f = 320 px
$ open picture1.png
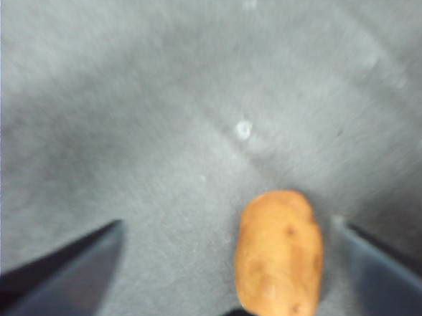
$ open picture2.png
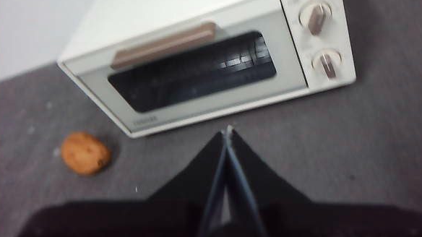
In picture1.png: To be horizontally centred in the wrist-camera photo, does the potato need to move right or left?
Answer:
Left.
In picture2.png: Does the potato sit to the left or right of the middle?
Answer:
Left.
